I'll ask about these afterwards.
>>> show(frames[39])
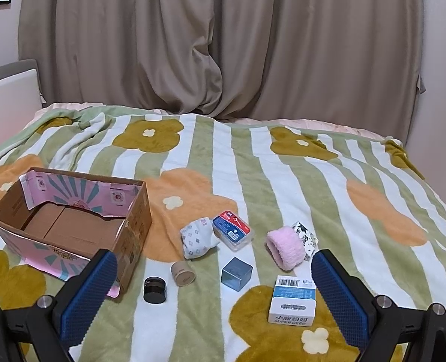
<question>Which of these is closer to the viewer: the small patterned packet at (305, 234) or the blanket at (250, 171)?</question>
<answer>the small patterned packet</answer>
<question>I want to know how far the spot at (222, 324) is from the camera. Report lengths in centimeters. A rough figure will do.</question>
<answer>28 centimetres</answer>
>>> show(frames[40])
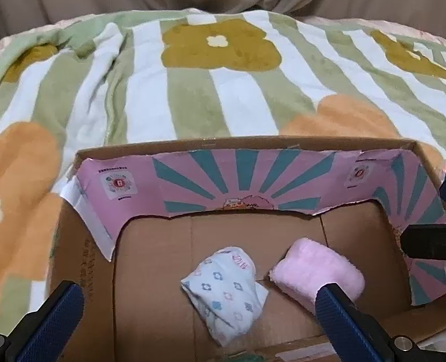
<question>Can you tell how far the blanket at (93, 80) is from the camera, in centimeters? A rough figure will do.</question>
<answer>42 centimetres</answer>
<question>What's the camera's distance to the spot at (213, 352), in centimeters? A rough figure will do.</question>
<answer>21 centimetres</answer>
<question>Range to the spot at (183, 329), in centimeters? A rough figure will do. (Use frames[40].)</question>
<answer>23 centimetres</answer>
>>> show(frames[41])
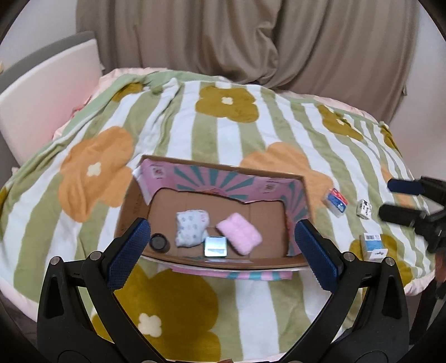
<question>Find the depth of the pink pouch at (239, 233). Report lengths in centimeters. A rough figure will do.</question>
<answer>32 centimetres</answer>
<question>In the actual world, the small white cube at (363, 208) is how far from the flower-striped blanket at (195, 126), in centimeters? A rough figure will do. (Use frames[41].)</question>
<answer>58 centimetres</answer>
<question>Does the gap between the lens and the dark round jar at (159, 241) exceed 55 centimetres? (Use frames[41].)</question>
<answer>nope</answer>
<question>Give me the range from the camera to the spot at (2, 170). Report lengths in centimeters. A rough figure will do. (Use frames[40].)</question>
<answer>31 centimetres</answer>
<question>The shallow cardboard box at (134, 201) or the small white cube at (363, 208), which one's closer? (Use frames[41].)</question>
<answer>the shallow cardboard box</answer>
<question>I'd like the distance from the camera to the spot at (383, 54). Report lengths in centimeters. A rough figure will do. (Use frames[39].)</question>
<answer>83 centimetres</answer>
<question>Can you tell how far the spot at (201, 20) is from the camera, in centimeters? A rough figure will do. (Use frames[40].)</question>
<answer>59 centimetres</answer>
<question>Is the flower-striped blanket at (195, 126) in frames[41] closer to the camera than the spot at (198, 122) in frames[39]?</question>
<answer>yep</answer>
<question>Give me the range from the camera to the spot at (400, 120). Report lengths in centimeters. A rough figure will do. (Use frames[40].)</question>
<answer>40 centimetres</answer>
